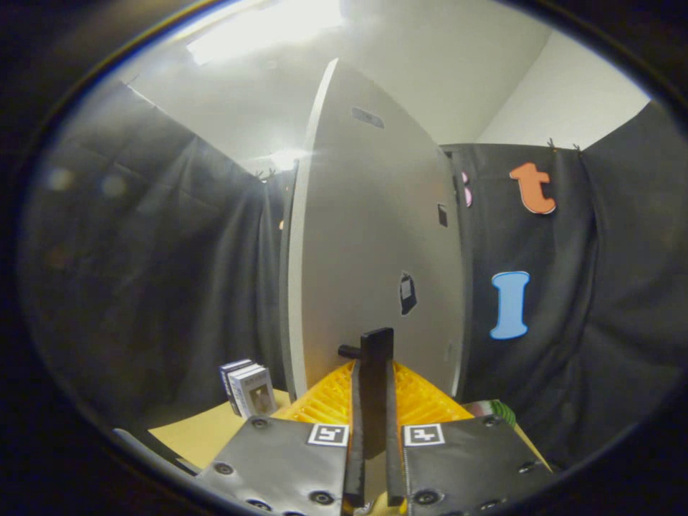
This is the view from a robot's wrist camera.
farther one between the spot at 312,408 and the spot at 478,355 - the spot at 478,355
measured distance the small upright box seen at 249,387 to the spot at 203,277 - 21.3 inches
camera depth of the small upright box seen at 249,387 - 25.7 inches
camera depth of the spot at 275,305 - 44.2 inches
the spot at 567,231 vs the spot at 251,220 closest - the spot at 567,231
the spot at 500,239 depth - 29.7 inches
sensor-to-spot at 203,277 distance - 34.9 inches
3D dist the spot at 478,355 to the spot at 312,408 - 35.9 inches
